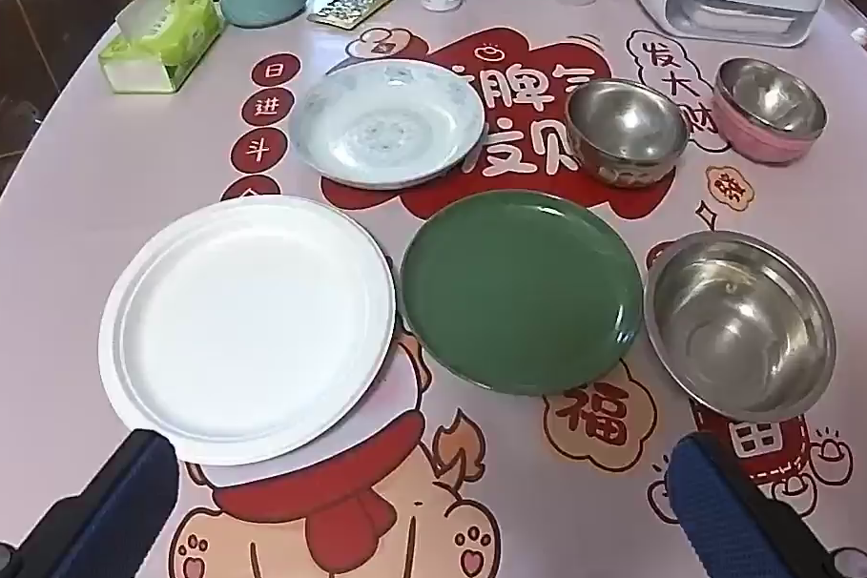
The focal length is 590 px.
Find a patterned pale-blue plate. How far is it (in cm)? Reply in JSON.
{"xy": [388, 122], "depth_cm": 54.3}
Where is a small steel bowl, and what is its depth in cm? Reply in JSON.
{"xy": [627, 129], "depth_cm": 49.3}
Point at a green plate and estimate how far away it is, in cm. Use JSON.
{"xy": [522, 291], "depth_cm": 42.7}
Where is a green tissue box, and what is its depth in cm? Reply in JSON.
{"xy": [159, 43], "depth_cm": 58.0}
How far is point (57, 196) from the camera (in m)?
0.523
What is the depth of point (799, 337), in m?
0.366
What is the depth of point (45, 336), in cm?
42.4
